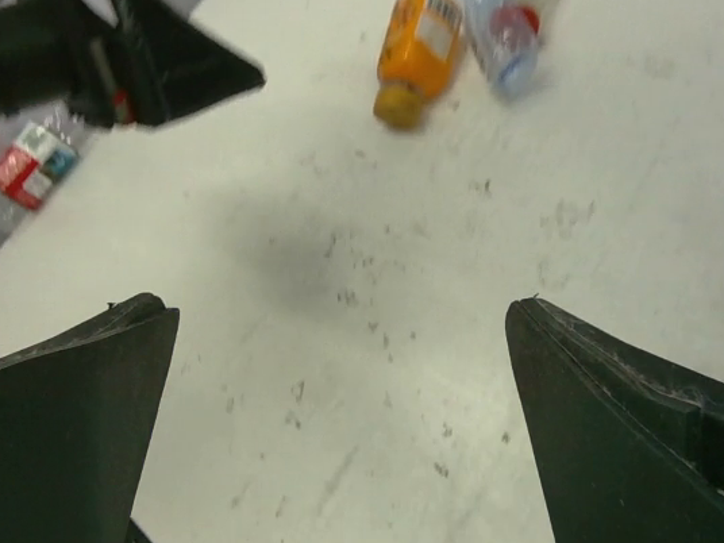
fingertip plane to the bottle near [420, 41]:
35.7 centimeters.
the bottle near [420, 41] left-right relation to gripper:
Right.
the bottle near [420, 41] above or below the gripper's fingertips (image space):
Above.
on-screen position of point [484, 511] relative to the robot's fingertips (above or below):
Below.
